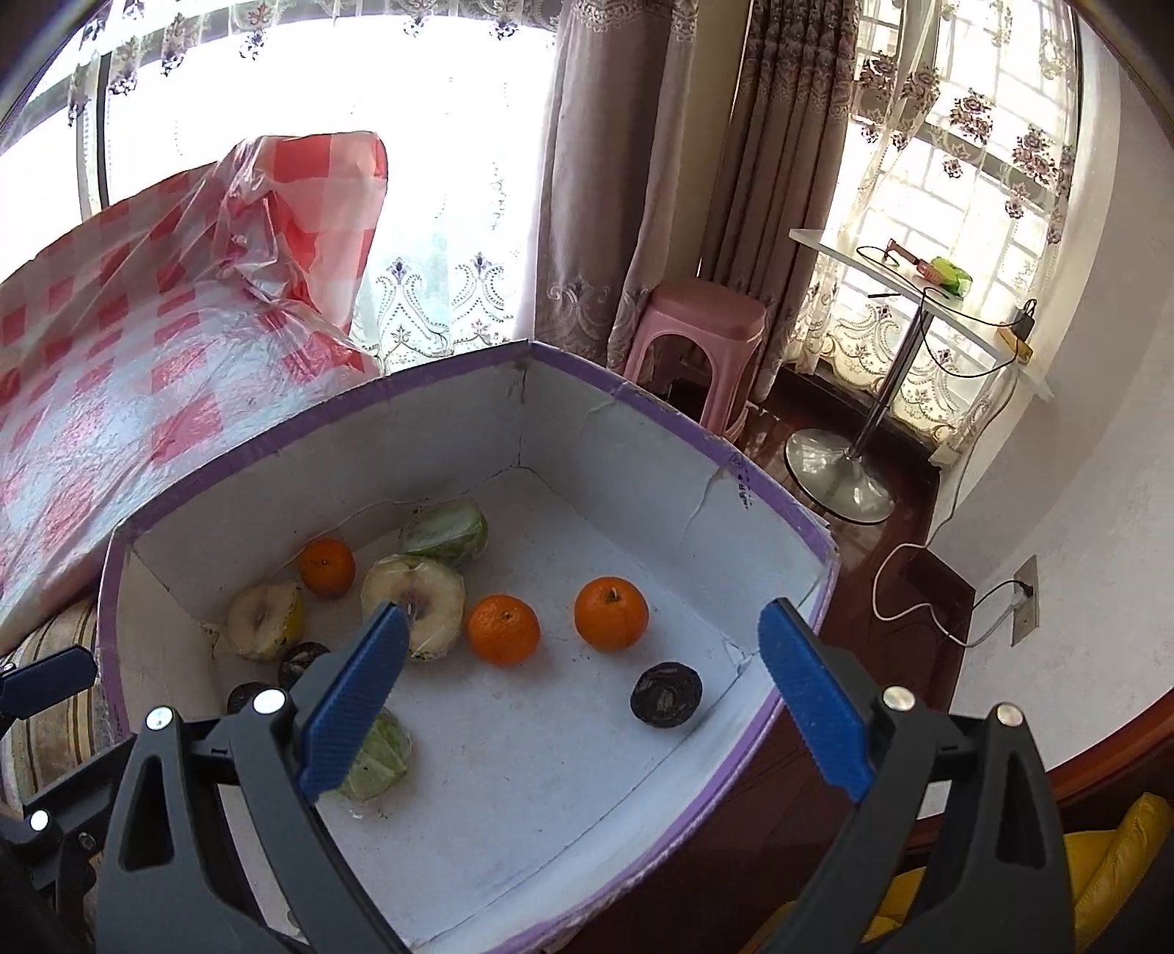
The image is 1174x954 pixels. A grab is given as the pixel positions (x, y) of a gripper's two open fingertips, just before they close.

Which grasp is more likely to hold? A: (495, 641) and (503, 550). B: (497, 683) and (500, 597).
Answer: B

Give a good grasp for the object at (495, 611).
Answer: [[452, 640], [556, 636]]

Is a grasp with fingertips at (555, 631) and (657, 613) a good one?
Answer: No

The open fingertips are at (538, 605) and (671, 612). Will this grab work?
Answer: No

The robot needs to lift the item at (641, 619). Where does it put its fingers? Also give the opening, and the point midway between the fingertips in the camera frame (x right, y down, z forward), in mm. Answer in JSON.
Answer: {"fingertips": [[558, 605], [658, 639]], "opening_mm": 65, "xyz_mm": [14, 86, 268]}

